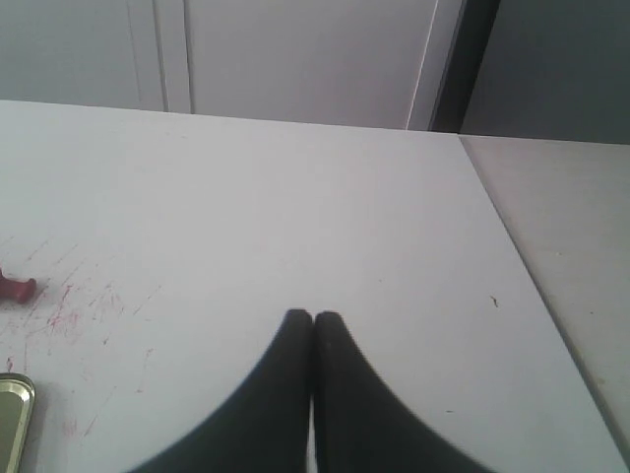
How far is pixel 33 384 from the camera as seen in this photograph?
0.37m

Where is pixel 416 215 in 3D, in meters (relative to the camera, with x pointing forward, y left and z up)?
(0.579, -0.122, 0.002)

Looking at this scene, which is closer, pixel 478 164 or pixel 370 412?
pixel 370 412

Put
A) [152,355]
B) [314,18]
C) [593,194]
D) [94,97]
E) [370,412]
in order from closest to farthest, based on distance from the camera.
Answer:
[370,412] → [152,355] → [593,194] → [314,18] → [94,97]

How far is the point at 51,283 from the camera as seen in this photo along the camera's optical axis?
458 millimetres

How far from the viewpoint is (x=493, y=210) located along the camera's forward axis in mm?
596

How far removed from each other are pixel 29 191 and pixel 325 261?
13.87 inches

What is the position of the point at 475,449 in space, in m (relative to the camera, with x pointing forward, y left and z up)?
(0.361, -0.119, -0.171)

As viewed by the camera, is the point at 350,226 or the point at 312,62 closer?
the point at 350,226

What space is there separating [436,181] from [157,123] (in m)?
0.41

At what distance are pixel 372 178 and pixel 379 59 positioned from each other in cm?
41.9

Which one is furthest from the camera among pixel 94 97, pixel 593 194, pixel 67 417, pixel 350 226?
pixel 94 97

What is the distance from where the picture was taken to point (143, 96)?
39.94 inches

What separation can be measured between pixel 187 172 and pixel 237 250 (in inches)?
6.34

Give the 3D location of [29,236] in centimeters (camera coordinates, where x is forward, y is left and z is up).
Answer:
(50.4, 29.4, -2.1)

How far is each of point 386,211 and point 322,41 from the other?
496 millimetres

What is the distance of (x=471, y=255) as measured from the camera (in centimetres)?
52.9

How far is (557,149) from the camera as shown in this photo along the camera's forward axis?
0.73 meters

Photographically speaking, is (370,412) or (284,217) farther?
(284,217)

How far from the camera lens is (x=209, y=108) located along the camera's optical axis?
102.9cm

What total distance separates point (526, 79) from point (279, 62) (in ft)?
1.53

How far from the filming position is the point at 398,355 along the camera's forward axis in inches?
16.58

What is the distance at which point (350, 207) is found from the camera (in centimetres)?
58.2
